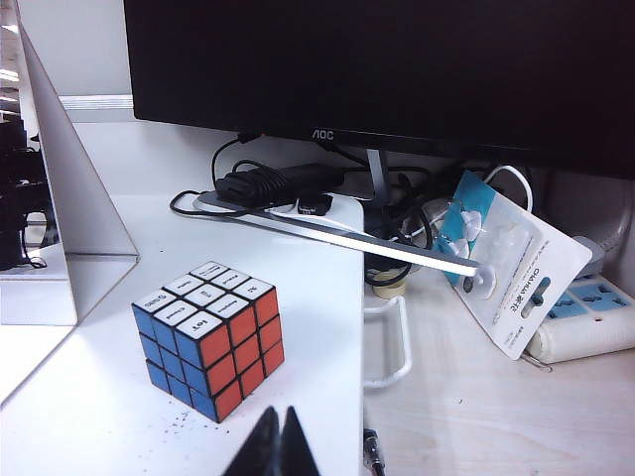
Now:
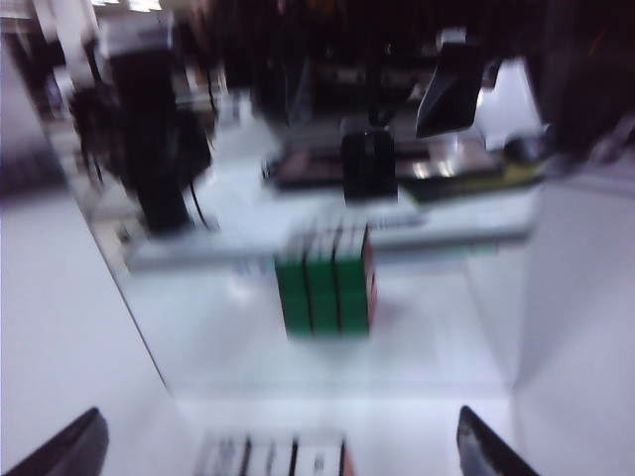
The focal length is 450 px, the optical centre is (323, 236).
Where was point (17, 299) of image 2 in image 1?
out of view
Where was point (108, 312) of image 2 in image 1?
out of view
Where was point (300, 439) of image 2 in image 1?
out of view
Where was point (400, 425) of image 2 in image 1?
out of view
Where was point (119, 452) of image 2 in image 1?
on the gripper
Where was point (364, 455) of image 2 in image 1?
out of view
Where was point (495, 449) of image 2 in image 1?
on the gripper
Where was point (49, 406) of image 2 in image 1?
out of view
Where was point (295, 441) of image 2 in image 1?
out of view
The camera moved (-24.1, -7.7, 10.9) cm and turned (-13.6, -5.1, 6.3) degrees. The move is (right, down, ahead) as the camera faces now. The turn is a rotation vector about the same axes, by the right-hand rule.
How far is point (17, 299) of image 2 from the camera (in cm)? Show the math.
Same point in image 1: out of view, so can't triangulate
Estimated depth ≈ 37.0 cm
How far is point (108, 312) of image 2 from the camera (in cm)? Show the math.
Same point in image 1: out of view, so can't triangulate
Estimated depth ≈ 33.9 cm
